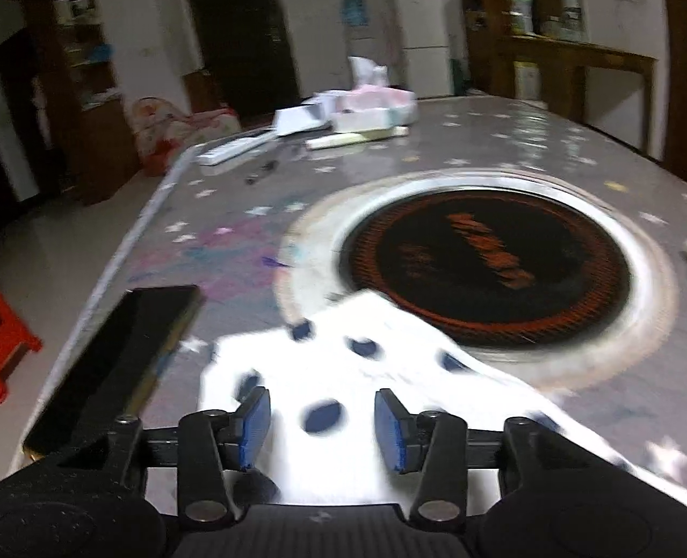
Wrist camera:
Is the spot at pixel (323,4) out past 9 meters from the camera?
no
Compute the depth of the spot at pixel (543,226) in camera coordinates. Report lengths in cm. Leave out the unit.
31
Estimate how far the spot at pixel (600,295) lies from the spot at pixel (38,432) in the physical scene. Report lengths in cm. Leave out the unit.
38
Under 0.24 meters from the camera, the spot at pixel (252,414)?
yes
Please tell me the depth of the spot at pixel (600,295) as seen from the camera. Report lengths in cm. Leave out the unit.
23
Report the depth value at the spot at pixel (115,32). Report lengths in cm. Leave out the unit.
288
